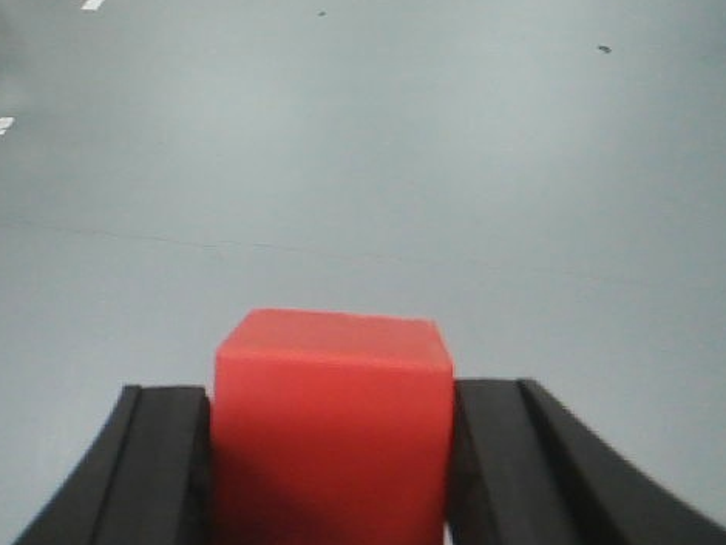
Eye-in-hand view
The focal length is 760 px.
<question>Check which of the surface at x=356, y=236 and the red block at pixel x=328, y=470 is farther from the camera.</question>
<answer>The surface at x=356, y=236 is further.</answer>
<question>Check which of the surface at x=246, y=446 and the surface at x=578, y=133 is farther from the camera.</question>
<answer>The surface at x=578, y=133 is further.</answer>
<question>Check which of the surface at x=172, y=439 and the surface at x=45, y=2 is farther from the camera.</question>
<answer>The surface at x=45, y=2 is further.</answer>
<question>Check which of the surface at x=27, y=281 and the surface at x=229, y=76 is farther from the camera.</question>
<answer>The surface at x=229, y=76 is further.</answer>
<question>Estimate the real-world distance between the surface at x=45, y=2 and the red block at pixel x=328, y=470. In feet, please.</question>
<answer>I get 7.7 ft.</answer>
